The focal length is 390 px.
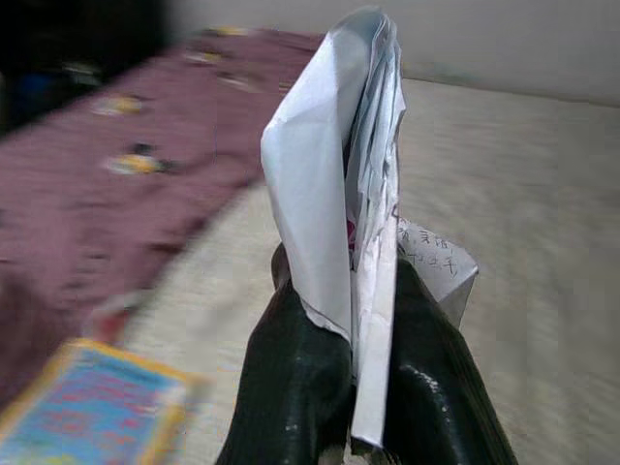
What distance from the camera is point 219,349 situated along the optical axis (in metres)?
0.493

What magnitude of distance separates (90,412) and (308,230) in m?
0.466

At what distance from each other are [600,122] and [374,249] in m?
1.205

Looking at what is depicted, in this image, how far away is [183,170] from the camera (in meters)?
0.781

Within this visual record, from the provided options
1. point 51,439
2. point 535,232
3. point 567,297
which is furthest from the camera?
point 535,232

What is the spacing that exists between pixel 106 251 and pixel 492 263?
1.906ft

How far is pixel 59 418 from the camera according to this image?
0.411m

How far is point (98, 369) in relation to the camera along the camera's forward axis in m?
0.454

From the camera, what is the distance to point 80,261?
0.567m

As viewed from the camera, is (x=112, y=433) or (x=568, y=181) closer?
(x=112, y=433)

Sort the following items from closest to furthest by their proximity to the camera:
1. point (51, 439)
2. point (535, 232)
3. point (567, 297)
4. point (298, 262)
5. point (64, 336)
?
point (298, 262)
point (51, 439)
point (64, 336)
point (567, 297)
point (535, 232)

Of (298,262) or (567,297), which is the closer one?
(298,262)

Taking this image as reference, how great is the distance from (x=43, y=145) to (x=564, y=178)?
111.8cm

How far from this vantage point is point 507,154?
2.854ft

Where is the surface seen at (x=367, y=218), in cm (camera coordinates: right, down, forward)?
(1.1, -0.2, 7.2)

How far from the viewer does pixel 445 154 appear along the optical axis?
0.865 metres

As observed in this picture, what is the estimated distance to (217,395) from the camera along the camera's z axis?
44.6 cm

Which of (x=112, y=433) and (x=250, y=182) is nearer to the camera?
(x=112, y=433)

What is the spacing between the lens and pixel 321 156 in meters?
0.063

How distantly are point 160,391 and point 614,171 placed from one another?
954mm

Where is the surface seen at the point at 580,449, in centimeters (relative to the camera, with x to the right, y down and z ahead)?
(28.1, 22.4, 40.7)

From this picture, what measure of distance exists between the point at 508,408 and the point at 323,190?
0.481 metres

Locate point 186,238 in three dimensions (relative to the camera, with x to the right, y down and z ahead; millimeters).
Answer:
(-189, 13, 619)
